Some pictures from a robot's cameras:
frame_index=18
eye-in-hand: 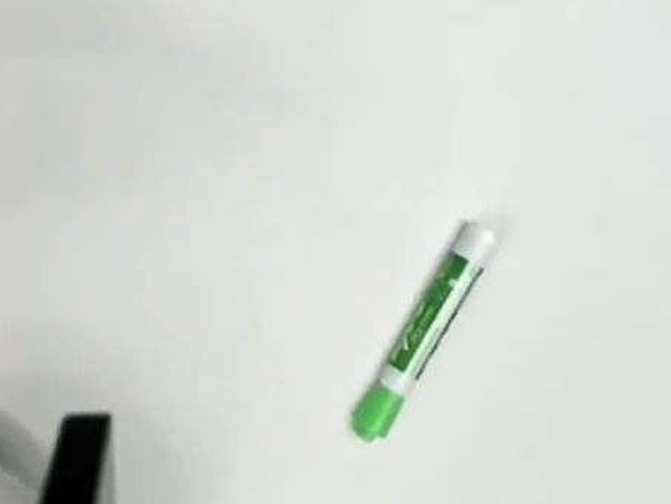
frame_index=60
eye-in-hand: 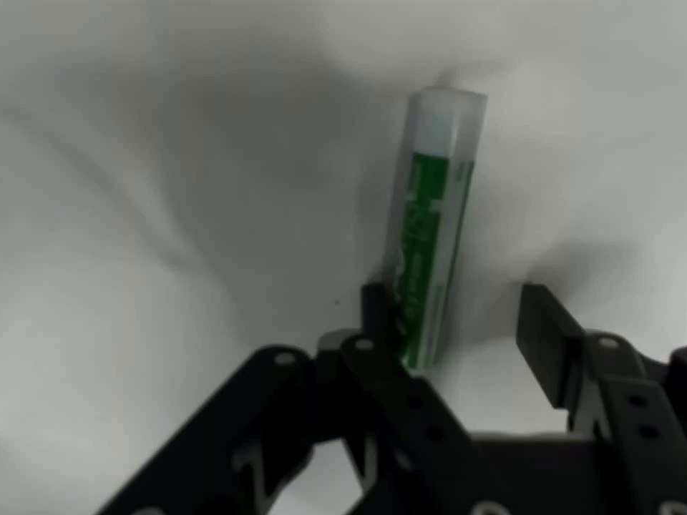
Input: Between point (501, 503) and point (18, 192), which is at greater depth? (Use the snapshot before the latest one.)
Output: Looking at point (501, 503) and point (18, 192), the one further back is point (501, 503).
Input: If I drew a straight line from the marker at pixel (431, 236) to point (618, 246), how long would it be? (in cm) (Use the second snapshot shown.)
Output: The 3D distance between the marker at pixel (431, 236) and point (618, 246) comes to 5.9 centimetres.
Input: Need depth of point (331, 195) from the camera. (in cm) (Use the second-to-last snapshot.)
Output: From where the picture was taken, point (331, 195) is about 52.4 centimetres away.
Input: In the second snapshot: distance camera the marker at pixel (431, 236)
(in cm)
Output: Looking through the camera, the marker at pixel (431, 236) is about 13.6 centimetres away.
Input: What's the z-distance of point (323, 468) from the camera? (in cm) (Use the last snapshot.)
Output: From the lens, point (323, 468) is about 17.5 centimetres away.
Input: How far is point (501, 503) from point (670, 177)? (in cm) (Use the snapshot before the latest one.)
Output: The distance of point (501, 503) from point (670, 177) is about 18.3 centimetres.
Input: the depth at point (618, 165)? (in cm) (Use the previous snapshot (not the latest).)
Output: Point (618, 165) appears at a camera distance of 55.1 centimetres.
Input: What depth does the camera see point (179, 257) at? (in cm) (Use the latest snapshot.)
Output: The image puts point (179, 257) at a depth of 15.4 centimetres.
